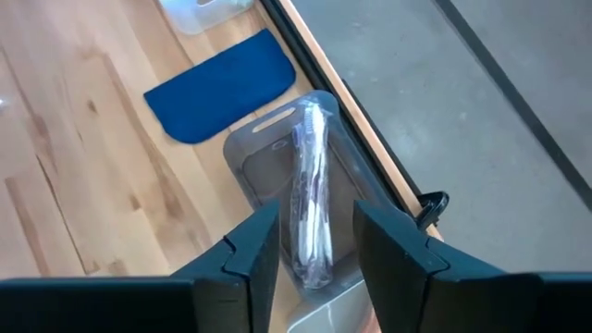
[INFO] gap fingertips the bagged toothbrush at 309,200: 9.0 inches.
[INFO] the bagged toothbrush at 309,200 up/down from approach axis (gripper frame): Down: 4.0 inches.
